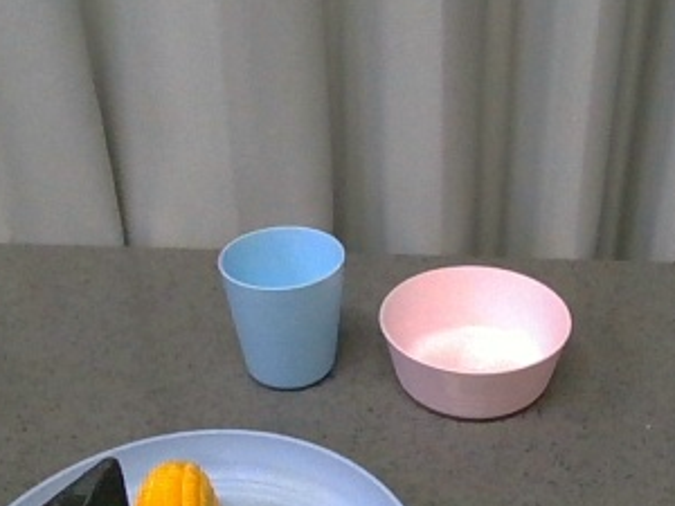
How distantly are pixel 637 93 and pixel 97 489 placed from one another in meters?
0.651

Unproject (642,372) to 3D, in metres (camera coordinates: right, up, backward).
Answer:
(0.199, -0.078, -0.568)

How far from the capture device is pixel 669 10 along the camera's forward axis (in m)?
0.643

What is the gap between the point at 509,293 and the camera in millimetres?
597

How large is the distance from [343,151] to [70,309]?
0.237 metres

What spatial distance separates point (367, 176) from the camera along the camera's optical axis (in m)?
0.718

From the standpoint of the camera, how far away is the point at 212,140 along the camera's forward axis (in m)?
0.691

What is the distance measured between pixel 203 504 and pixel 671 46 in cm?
47.2

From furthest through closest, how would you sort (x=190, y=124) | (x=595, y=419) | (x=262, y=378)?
(x=190, y=124)
(x=262, y=378)
(x=595, y=419)

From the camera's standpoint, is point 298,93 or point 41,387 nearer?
point 41,387

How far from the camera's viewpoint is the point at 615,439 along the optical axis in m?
0.511

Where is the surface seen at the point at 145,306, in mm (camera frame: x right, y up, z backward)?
(-139, -40, -663)

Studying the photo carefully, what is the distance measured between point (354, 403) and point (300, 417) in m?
0.035

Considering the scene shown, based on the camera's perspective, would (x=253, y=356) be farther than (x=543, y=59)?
No

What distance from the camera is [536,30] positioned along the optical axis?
0.657m

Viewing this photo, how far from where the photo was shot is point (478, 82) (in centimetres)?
67.8

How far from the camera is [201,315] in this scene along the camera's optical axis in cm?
65.1

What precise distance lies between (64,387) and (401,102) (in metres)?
0.312

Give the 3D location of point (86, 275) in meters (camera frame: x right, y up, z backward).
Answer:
(-0.193, -0.018, -0.707)

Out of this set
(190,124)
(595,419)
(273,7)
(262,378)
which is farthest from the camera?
(190,124)

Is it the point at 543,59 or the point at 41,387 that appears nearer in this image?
the point at 41,387

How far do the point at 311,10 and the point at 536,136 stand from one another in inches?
7.70

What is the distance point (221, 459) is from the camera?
49.0 centimetres
